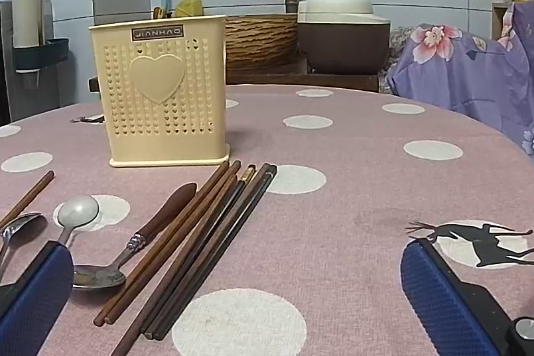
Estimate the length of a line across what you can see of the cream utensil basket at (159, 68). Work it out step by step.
True span ≈ 13.1 cm
Opposite edges: (101, 93), (224, 89)
Span in pixels = √((224 − 101)² + (93 − 89)²) = 123 px
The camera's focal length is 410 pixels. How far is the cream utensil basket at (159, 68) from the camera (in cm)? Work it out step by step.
Distance = focal length × true span / span in pixels = 410 × 13.1 / 123 = 43.7 cm
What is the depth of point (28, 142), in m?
0.544
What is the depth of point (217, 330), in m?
0.196
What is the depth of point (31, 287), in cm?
8.3
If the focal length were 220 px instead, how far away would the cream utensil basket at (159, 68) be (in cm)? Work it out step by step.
Distance = focal length × true span / span in pixels = 220 × 13.1 / 123 = 23.4 cm
